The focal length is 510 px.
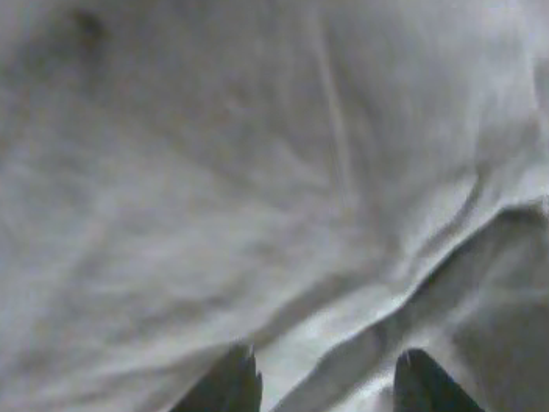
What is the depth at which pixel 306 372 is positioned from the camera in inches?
6.99

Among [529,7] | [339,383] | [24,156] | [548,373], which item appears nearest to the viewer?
[529,7]

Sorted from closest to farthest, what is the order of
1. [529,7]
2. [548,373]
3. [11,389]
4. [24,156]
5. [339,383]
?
[529,7], [548,373], [339,383], [24,156], [11,389]

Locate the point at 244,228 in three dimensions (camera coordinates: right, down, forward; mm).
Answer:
(-10, 7, 173)

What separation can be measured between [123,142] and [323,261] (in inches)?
3.16

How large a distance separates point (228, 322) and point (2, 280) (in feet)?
0.327

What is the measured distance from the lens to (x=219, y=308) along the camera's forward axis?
184mm

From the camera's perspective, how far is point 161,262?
189mm

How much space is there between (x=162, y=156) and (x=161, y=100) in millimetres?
19

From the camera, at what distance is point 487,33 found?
0.418ft

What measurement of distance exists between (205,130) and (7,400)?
0.515 feet

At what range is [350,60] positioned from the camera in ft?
0.471

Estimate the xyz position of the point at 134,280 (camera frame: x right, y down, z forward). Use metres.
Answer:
(-0.051, 0.027, 0.195)

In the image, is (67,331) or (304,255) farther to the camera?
(67,331)

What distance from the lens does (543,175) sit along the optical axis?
0.131 meters

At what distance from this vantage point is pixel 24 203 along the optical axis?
7.98 inches

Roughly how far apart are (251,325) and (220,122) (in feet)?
0.233

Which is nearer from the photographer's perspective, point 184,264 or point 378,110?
point 378,110

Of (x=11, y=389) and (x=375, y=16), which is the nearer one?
(x=375, y=16)

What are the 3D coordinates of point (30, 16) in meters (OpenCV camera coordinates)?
(-0.082, -0.064, 0.176)

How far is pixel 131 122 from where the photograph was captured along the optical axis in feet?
0.580

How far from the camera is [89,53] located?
6.87 inches

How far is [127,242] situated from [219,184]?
0.148 ft
